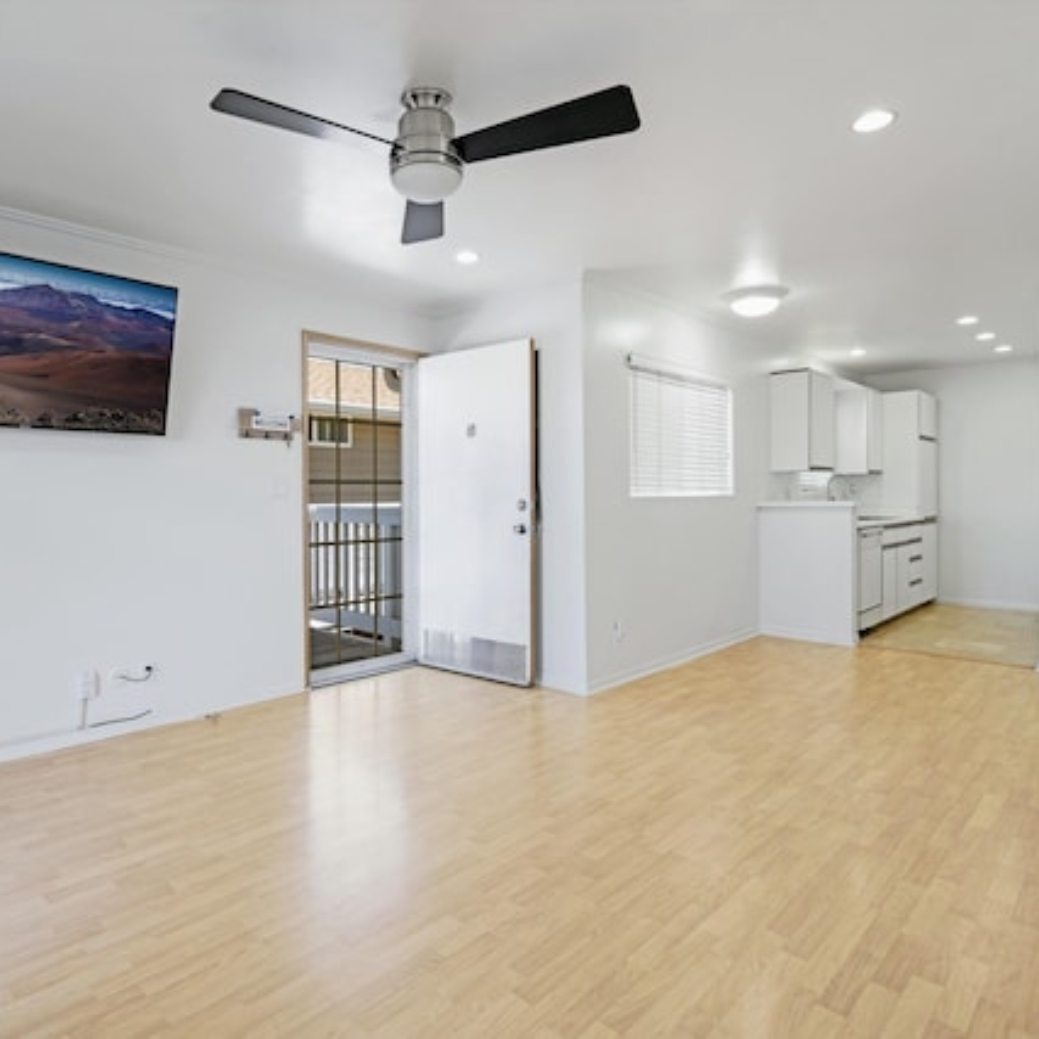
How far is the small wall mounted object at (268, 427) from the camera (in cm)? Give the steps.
Edges: (237, 423), (299, 427)
Real size ~ 37.0 cm
Apparent size = sqrt((299 - 237)**2 + (427 - 423)**2) = 62 px
Focal length ~ 720 px
Depth = focal length * real size / apparent size = 720 * 37.0 / 62 = 429.7 cm
